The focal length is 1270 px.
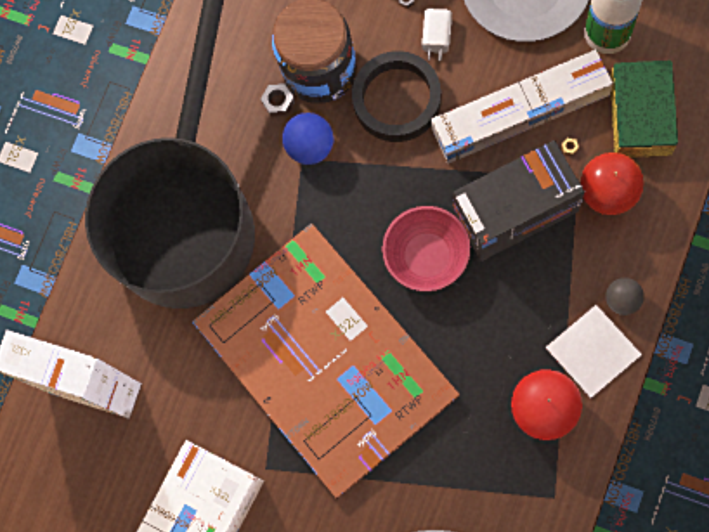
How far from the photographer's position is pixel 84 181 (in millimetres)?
2107

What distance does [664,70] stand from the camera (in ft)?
4.548

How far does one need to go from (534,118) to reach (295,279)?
31.5 cm

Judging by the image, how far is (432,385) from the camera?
1.351 m

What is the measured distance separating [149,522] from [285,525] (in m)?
0.146

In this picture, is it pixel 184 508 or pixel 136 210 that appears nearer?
pixel 184 508

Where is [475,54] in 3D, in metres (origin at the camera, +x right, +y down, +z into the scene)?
(0.138, -0.240, 1.451)

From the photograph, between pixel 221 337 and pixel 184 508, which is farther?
pixel 221 337

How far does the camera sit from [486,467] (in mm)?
1341

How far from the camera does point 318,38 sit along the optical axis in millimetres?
1356

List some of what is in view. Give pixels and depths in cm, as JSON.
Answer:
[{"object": "ball", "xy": [307, 139], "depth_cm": 138.6}, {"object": "jar", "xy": [314, 51], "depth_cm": 135.3}]

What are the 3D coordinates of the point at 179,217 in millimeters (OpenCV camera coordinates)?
(-198, -55, 1432)

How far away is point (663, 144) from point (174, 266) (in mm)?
550

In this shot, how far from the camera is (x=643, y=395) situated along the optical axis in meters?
1.947

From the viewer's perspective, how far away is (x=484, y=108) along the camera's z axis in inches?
54.99

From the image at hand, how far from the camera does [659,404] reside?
194.2 cm

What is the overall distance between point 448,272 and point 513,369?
127 millimetres
